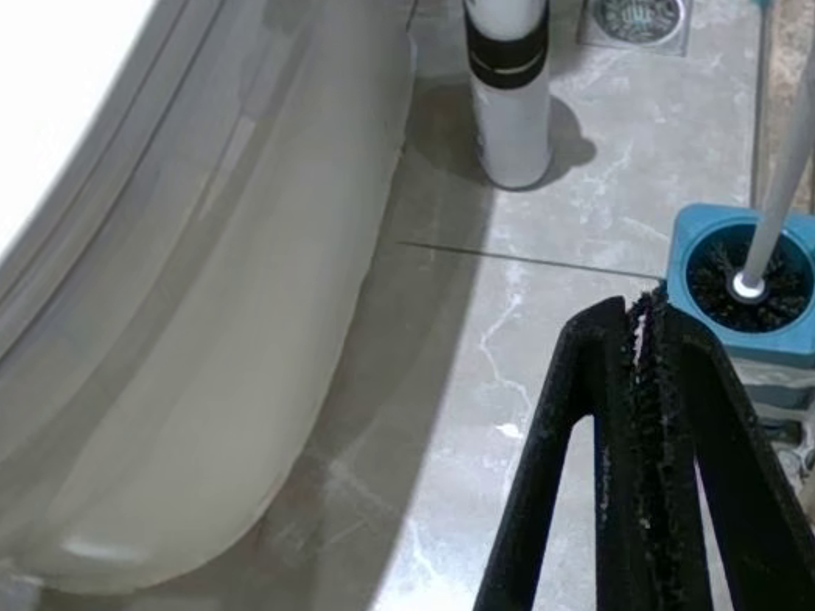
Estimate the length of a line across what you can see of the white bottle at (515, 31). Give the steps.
Real size ≈ 5.5 cm
Edges: (467, 32), (548, 31)
Size in pixels = √((548 - 467)² + (32 - 31)²) = 81 px
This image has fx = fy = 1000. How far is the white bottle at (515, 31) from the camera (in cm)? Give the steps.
Depth = focal length × real size / size in pixels = 1000 × 5.5 / 81 = 67.9 cm
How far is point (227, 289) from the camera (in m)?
0.594
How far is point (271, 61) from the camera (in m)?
0.460
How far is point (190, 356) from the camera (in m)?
0.554
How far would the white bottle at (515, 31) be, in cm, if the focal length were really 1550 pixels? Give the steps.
Depth = focal length × real size / size in pixels = 1550 × 5.5 / 81 = 105.2 cm
